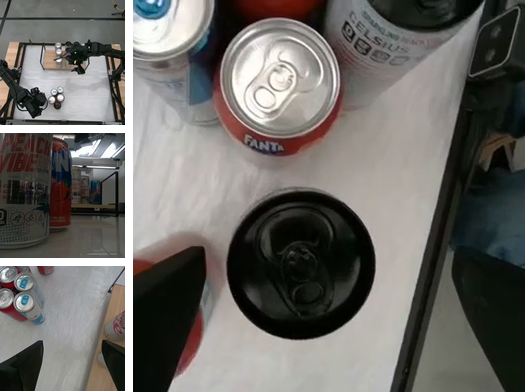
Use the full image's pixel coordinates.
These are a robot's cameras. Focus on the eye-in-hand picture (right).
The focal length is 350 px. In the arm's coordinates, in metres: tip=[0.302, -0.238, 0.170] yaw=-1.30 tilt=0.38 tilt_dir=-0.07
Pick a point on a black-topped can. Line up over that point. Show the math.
Black-topped can: at (302, 259)
Spot straight below the gripper: (318, 255)
Error right in the image ≈ -0.006 m
Error up in the image ≈ -0.002 m
Image right, in the arm's axes = (cos(yaw), sin(yaw)) = (cos(-1.30), sin(-1.30)) = (0.267, -0.964)
Image up, in the arm's axes = (-sin(yaw), cos(yaw)) = (0.964, 0.267)
Move = error right · image right + error up · image up = -0.006 · (0.267, -0.964) + (-0.002) · (0.964, 0.267) = (-0.004, 0.005) m
Target = tip + move = (0.302, -0.238) + (-0.004, 0.005) = (0.298, -0.233) m
Distance to move = √((-0.004)² + 0.005²) = 0.006 m
Lined up to begin with (within 0.02 m)? 0.006 < 0.02, so yes
